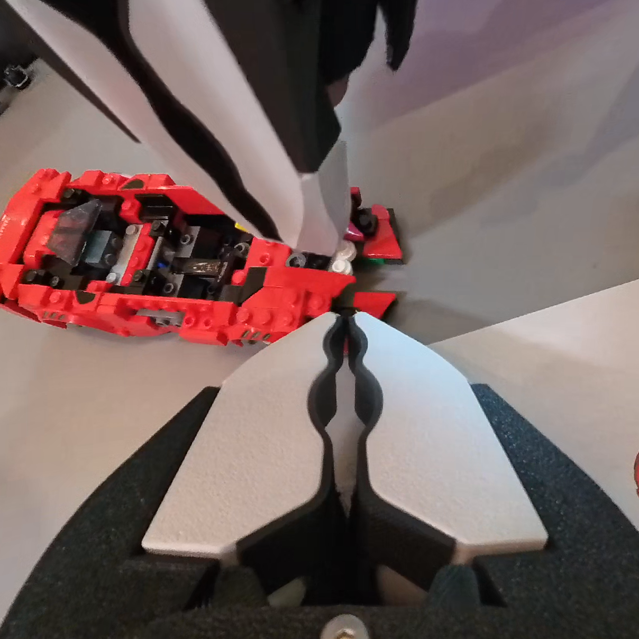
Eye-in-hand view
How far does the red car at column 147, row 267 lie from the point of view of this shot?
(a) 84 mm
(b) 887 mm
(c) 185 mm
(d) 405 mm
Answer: c
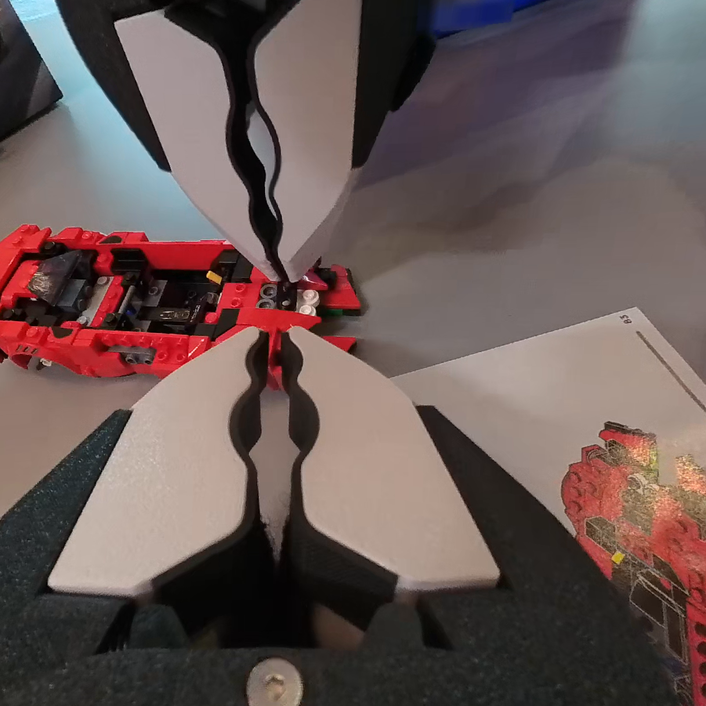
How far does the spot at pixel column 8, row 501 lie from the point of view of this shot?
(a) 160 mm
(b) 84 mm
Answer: a
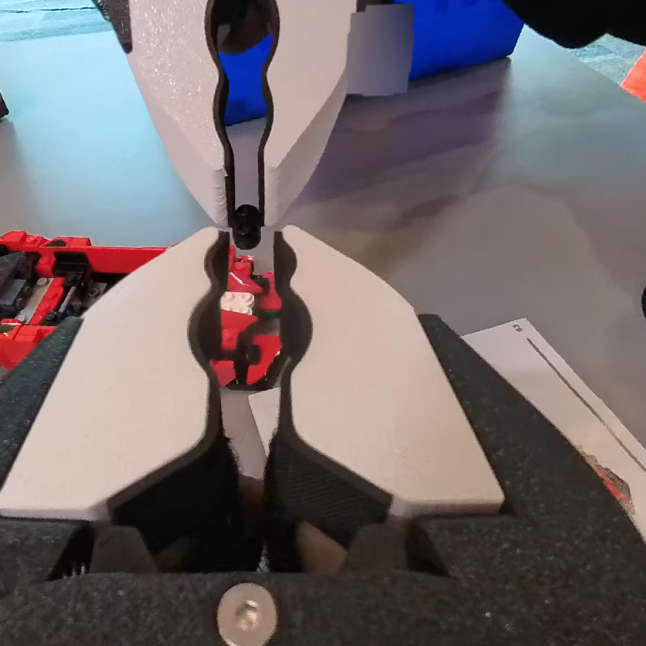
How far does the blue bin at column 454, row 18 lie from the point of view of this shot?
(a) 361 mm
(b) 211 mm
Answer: a
